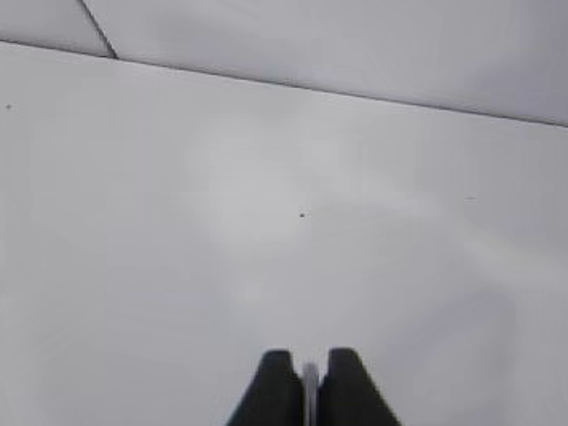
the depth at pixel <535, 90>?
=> 31.4 centimeters
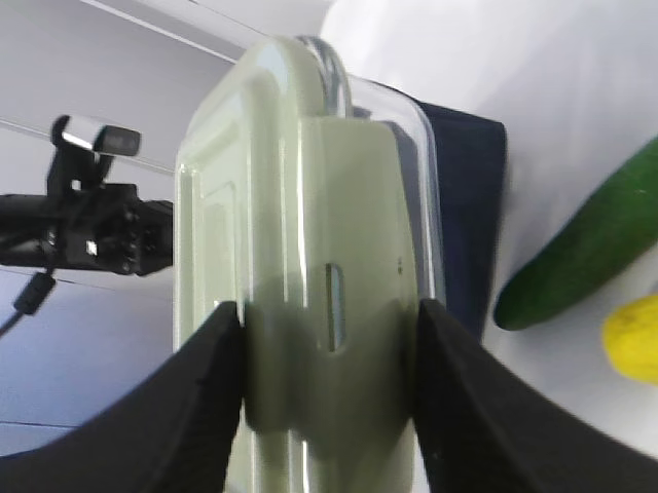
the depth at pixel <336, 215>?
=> 9.9 centimeters
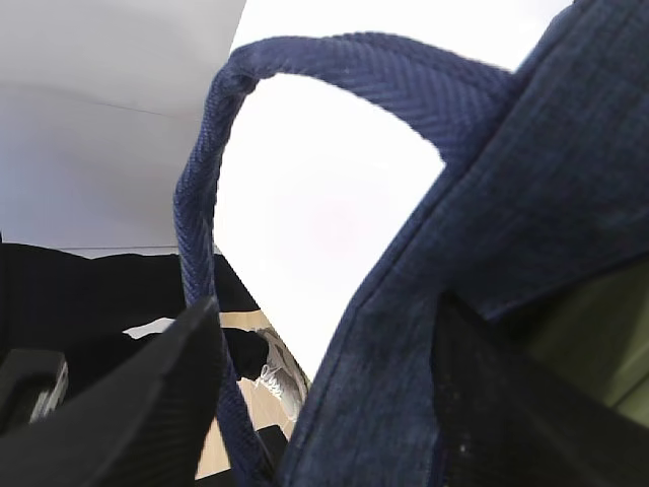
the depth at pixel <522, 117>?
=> 8.7 centimeters
